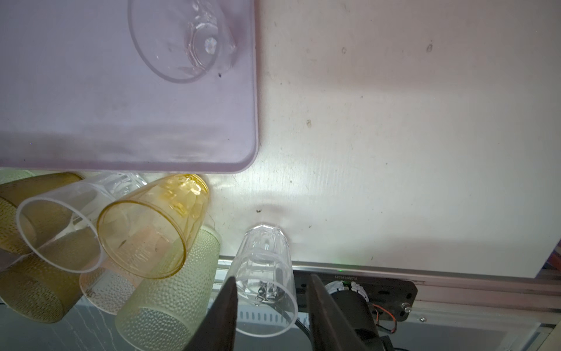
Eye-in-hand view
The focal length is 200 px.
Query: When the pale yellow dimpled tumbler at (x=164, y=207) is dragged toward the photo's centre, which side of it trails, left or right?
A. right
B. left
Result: B.
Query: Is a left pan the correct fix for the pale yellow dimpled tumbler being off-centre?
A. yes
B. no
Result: A.
